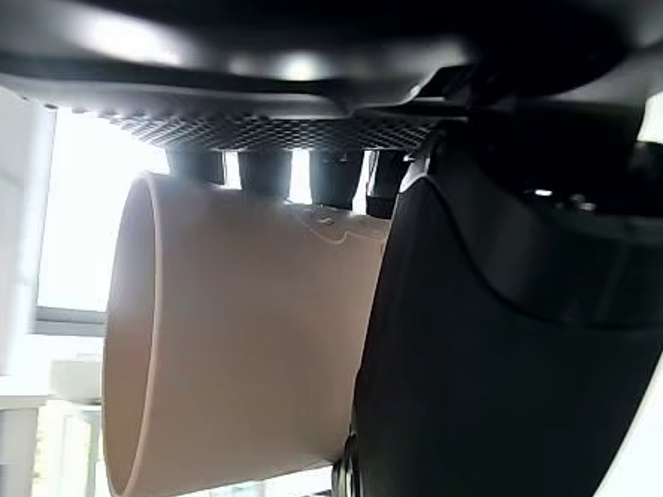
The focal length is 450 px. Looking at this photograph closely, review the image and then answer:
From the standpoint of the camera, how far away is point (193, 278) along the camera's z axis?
0.090 m

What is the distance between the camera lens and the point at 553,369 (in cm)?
6.4

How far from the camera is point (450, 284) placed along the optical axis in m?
0.066

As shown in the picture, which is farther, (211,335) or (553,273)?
(211,335)

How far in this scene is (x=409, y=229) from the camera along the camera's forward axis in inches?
2.77

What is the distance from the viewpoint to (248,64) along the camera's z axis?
52 millimetres

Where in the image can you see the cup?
[227, 349]

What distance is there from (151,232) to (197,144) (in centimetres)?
4.5

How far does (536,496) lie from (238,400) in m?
0.056

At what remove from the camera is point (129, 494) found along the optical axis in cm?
9.2

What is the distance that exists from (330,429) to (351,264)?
0.124 ft

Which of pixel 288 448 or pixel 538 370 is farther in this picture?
pixel 288 448

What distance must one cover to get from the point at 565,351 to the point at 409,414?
2.5cm

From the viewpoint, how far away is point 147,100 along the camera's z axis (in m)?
0.059

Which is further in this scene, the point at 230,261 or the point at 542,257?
the point at 230,261

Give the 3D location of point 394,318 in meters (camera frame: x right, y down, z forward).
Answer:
(0.010, 0.011, 0.075)

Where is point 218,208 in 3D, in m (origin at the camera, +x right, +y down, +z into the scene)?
(-0.025, -0.009, 0.100)

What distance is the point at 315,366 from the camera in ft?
0.334
